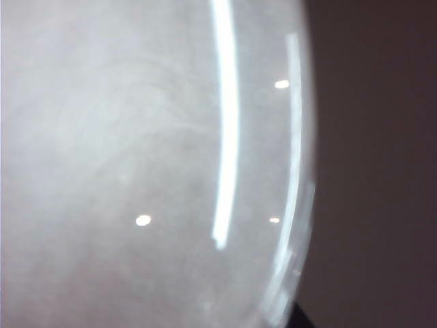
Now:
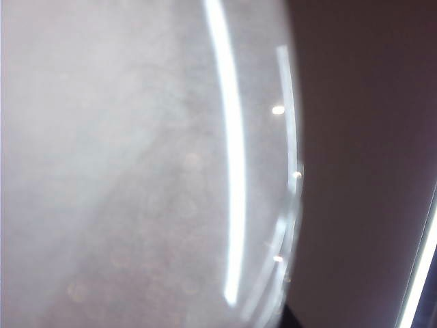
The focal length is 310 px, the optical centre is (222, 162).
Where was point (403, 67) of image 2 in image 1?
out of view
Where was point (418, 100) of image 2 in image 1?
out of view
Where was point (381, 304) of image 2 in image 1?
out of view
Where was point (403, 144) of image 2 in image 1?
out of view
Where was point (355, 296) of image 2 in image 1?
out of view
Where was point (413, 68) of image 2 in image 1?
out of view
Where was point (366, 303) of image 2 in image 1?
out of view
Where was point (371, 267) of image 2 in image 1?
out of view
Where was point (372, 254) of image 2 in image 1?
out of view
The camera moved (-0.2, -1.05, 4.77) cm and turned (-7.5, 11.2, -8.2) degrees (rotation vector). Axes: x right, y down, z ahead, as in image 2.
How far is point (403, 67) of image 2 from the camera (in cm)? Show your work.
In image 1: out of view, so can't triangulate
Estimated depth ≈ 34.1 cm
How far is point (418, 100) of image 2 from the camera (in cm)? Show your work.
In image 1: out of view, so can't triangulate
Estimated depth ≈ 34.4 cm
